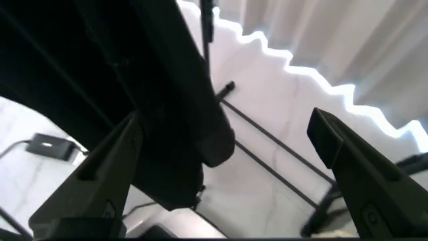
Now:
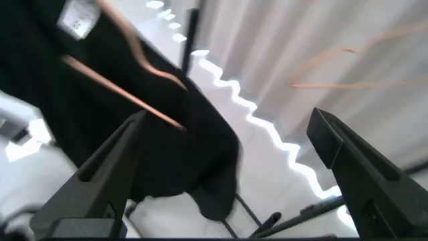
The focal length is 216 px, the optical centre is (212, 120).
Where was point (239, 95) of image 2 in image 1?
[269, 46]
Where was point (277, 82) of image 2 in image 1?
[313, 17]
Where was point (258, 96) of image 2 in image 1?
[292, 42]
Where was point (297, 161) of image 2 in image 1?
[355, 103]
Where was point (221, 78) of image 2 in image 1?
[243, 33]
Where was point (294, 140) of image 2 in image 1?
[348, 80]
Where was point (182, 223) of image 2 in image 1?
[249, 199]
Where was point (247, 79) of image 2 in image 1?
[274, 27]
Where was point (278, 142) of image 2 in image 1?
[327, 87]
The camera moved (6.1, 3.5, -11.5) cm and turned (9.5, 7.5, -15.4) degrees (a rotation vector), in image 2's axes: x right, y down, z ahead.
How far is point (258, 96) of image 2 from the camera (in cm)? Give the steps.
Same point in image 1: (292, 42)
Lens distortion: small
Without the rotation = (292, 42) rotated by (-9.5, -7.5, 15.4) degrees = (271, 101)
Shift in x = 271 - 258 = 13 px
Pixels from centre = 271 - 212 = 59 px
Depth = (focal length * move right - pixels from centre * move ahead) / shift = (216 * 6.1 - 59 * (-11.5)) / 13 = (1317.6 - (-678.5)) / 13 = 1996.1 / 13 = 153.5 cm
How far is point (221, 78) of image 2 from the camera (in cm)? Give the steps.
Same point in image 1: (243, 33)
Lens distortion: small
Without the rotation = (243, 33) rotated by (-9.5, -7.5, 15.4) degrees = (230, 80)
Shift in x = 230 - 221 = 9 px, too small to triangulate
Estimated depth ≈ 158.2 cm
